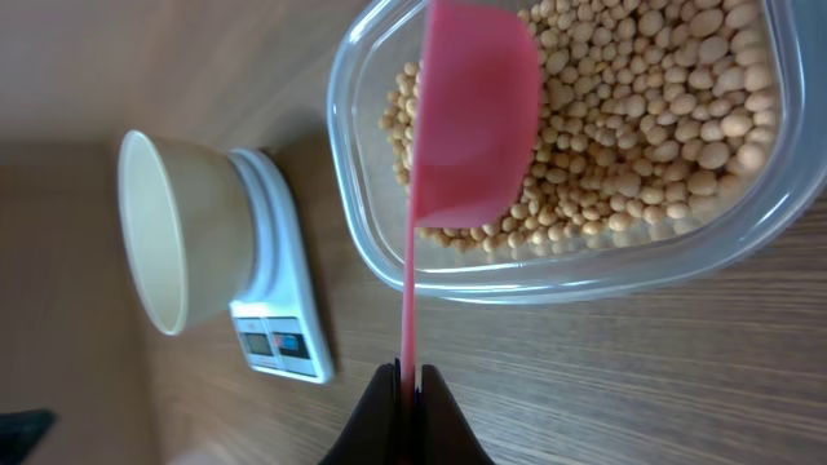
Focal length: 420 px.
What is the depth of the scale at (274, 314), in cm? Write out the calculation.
True span ≈ 21.4 cm
Edges: (236, 148), (290, 377)
Span in the image = √((290 − 236)² + (377 − 148)²) = 235 px
Distance = focal length × true span ÷ span in the image = 420 × 21.4 ÷ 235 = 38.2 cm
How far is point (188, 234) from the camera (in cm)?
28.5
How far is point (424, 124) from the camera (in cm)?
11.2
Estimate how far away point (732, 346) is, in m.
0.155
